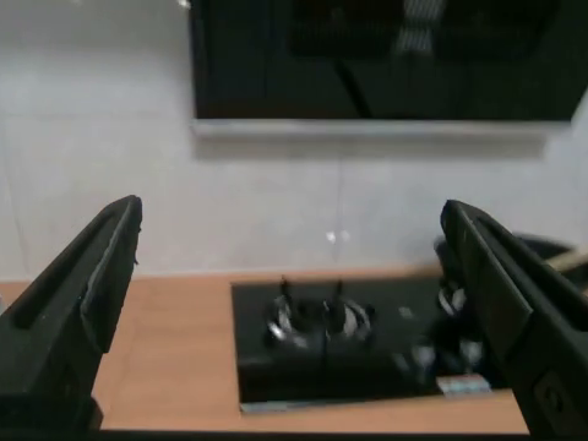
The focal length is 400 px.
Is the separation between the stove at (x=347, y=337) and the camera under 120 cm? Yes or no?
Yes

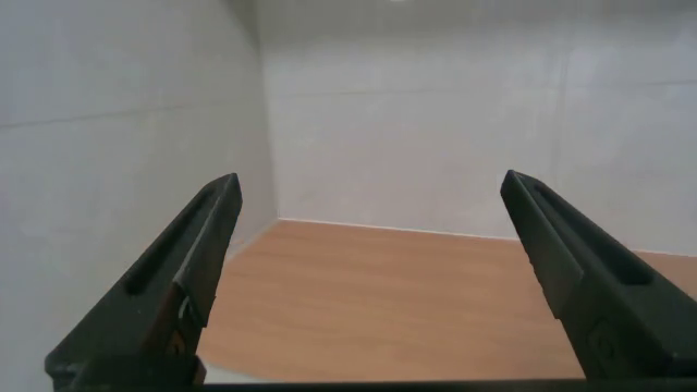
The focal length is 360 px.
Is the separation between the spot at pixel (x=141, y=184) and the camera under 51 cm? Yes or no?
No

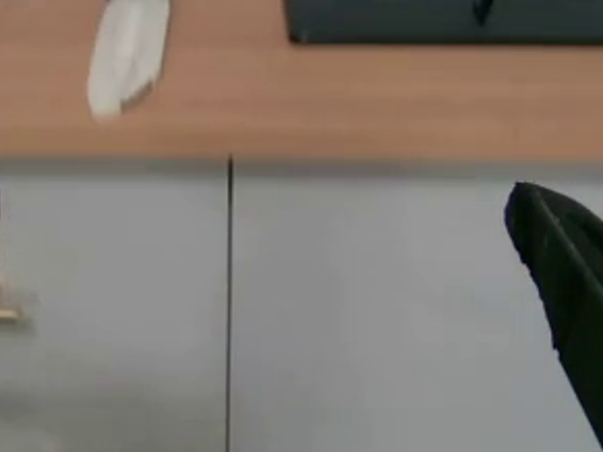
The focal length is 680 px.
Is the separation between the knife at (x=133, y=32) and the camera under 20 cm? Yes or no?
No

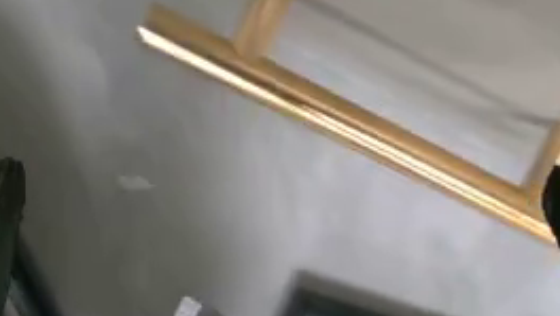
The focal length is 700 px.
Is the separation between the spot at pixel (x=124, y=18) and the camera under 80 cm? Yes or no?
Yes

